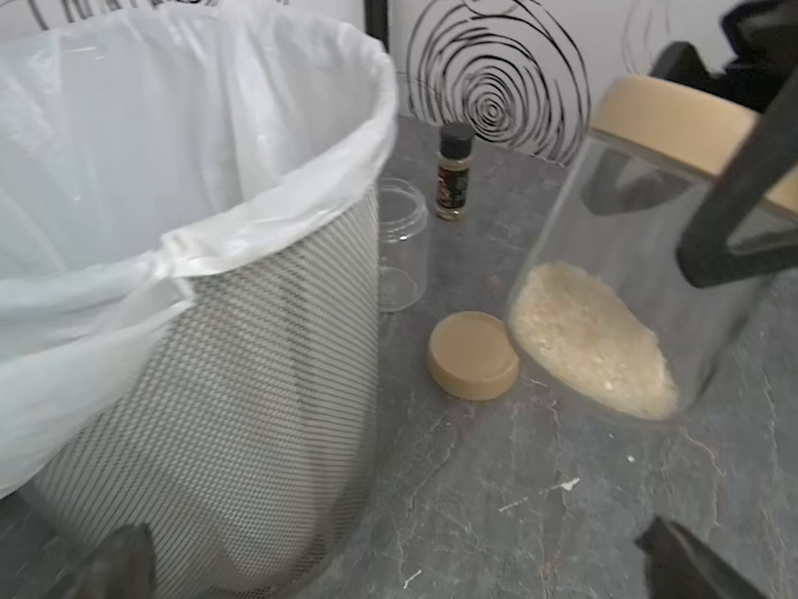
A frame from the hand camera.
Advance the TCP 70 centimeters along its approach direction: would it remain short of the loose lid?
no
how much do we shift the wrist sideways to center the fingers on the loose lid
From here, 7 centimeters right.
